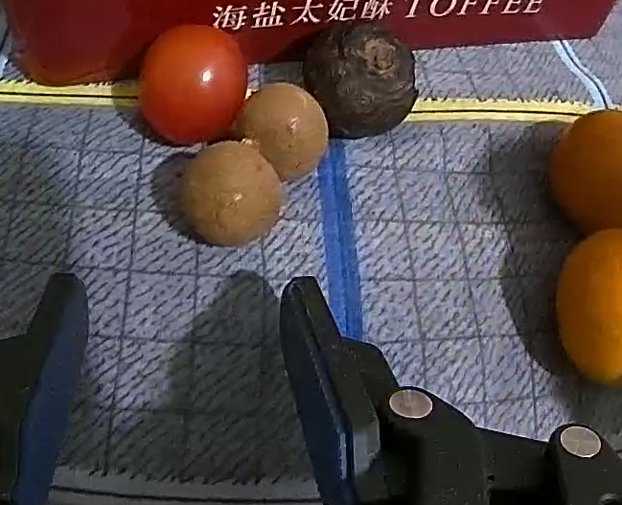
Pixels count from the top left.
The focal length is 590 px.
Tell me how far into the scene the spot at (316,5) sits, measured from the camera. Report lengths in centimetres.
It's roughly 16.0 centimetres from the lens.

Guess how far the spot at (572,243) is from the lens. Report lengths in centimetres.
16.9 centimetres from the camera.

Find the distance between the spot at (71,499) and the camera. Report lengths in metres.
Depth: 0.113 metres.

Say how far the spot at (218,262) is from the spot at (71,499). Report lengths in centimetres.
That's roughly 6.7 centimetres.

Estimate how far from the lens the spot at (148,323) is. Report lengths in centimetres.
13.4 centimetres.

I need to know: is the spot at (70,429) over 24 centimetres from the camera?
No

